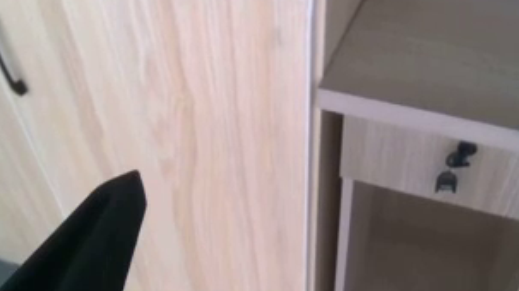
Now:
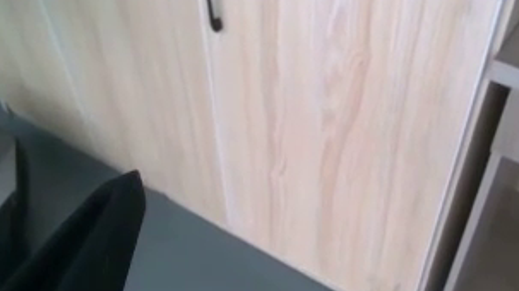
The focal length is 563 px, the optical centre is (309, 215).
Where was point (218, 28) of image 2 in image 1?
[22, 90]
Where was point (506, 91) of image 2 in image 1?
[339, 118]
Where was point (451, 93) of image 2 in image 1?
[284, 126]
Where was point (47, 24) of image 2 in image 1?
out of view
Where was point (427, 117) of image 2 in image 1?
[267, 153]
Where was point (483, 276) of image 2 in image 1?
[371, 285]
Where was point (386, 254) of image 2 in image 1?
[265, 290]
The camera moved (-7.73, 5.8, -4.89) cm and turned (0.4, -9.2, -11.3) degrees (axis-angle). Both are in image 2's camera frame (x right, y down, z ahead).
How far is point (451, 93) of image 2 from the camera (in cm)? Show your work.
Match in image 1: (284, 126)
Lens distortion: small
With the camera's turn undone = (284, 126) rotated by (-0.4, 9.2, 11.3) degrees = (392, 135)
Parallax in x = 392 − 451 = -59 px
Pixels from centre = 392 − 309 = 83 px
Depth = (focal length × move right − pixels from centre × move ahead) / parallax = (563 × (-7.73) − 83 × (-4.89)) / (-59) = (-4351.99 − (-405.87)) / (-59) = -3946.12 / (-59) = 66.9 cm
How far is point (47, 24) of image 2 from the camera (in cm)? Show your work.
Match in image 1: out of view, so can't triangulate
Depth ≈ 102.1 cm
